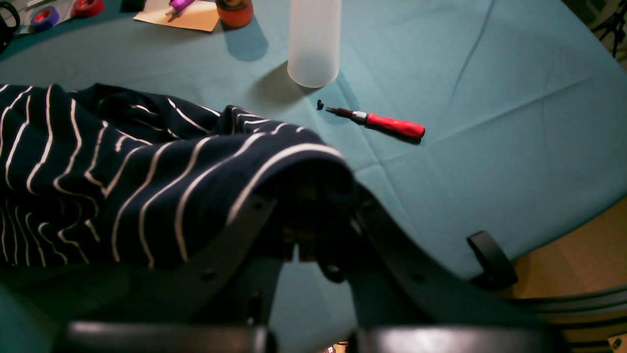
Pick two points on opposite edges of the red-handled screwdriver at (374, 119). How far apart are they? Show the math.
Actual span ≈ 14.3 cm
Endpoints: (327, 107), (424, 133)
Apparent span = √((424 − 327)² + (133 − 107)²) = 100 px
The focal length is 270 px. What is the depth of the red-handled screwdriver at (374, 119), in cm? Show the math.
Distance = focal length × actual span / apparent span = 270 × 14.3 / 100 = 38.6 cm
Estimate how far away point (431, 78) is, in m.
0.435
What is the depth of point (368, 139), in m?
0.383
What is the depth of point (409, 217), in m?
0.337
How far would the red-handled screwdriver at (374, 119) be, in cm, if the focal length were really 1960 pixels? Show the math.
Distance = focal length × actual span / apparent span = 1960 × 14.3 / 100 = 280.3 cm
